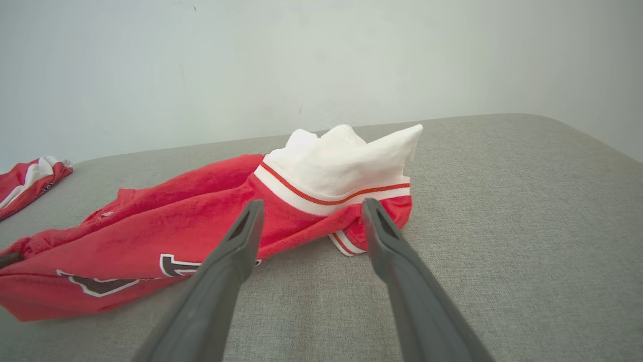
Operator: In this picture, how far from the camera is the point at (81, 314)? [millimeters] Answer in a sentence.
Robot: The point at (81, 314) lies at roughly 203 millimeters from the camera.
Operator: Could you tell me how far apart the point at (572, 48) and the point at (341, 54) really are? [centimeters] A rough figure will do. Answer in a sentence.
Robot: Measured in 3D, the distance from the point at (572, 48) to the point at (341, 54) is 48 centimeters.
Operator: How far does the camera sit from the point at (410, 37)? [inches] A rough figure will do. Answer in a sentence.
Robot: The point at (410, 37) appears at a camera distance of 20 inches.
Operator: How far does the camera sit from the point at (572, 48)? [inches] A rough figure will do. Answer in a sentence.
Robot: The point at (572, 48) is at a depth of 19 inches.
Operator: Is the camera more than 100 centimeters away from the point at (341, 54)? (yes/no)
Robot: no
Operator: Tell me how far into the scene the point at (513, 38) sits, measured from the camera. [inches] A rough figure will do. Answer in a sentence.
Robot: In this image, the depth of the point at (513, 38) is roughly 19 inches.
